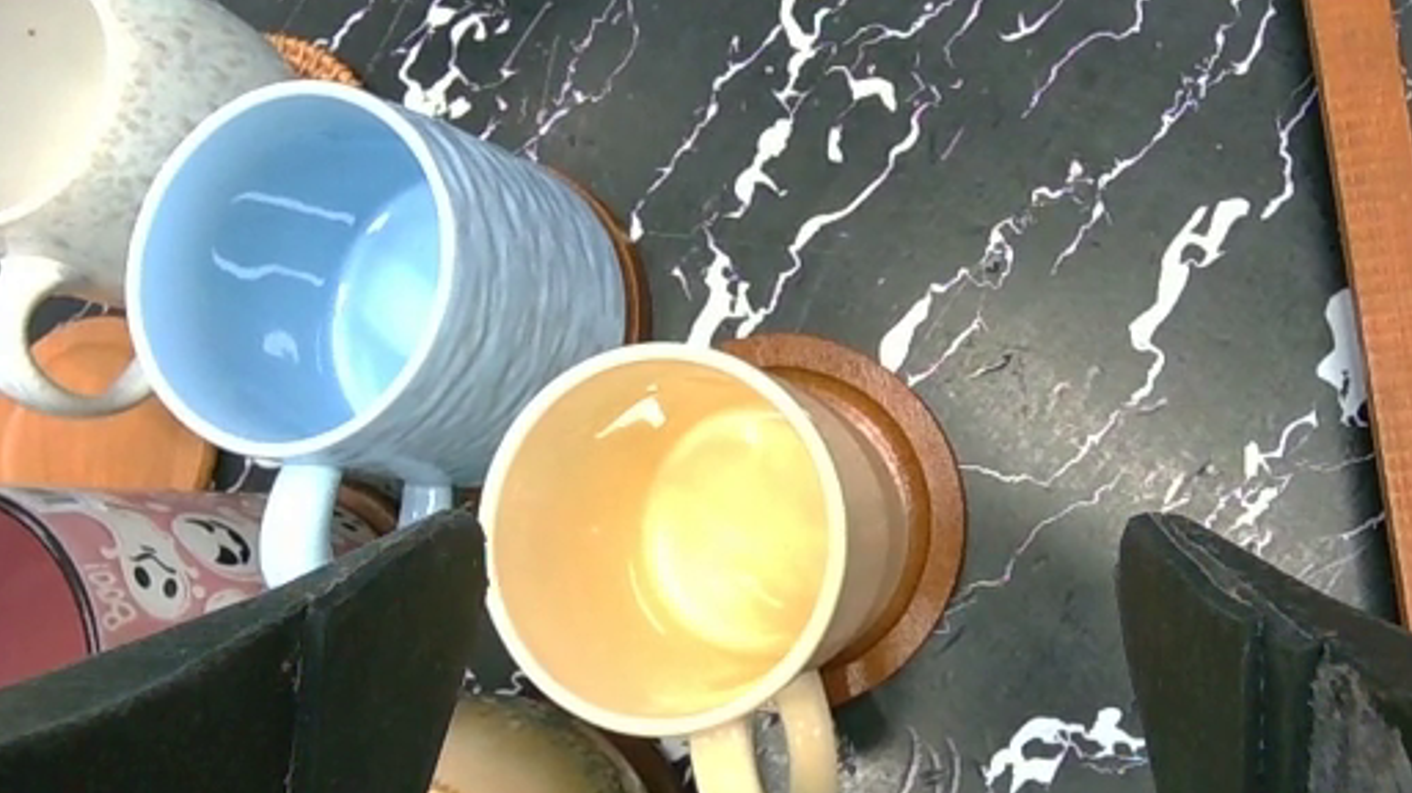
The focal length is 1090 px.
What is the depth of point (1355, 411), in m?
0.299
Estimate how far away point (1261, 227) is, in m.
0.308
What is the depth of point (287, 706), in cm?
9.4
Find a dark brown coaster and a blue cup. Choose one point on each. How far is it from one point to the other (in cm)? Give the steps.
Dark brown coaster: at (835, 373), depth ≈ 31.3 cm
Blue cup: at (364, 282), depth ≈ 33.7 cm
Gap in the image plane ≈ 15.1 cm
Depth gap = 33.7 − 31.3 = 2.4 cm
Total distance = √(gap in the image plane² + depth gap²) = √(15.1² + 2.4²) = 15.3 cm
